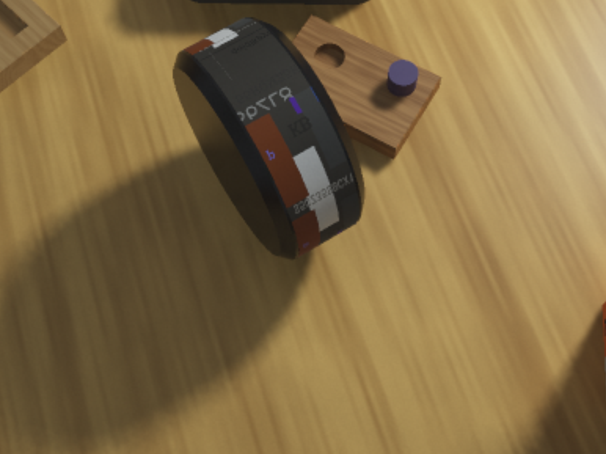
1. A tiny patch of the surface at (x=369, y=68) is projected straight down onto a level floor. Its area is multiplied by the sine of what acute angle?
90°
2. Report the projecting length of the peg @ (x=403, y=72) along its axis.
0.9 centimetres
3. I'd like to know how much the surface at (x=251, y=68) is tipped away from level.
6°
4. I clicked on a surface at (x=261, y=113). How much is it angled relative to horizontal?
15°
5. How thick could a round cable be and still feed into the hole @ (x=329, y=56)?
1.3 centimetres
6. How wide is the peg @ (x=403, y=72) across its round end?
1.2 centimetres
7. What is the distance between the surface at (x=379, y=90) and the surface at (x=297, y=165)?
9.9 centimetres
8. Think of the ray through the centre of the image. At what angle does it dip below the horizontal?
67°
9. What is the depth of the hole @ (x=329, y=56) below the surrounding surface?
0.4 centimetres
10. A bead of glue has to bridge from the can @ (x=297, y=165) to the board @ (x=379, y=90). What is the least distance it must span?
1.2 centimetres
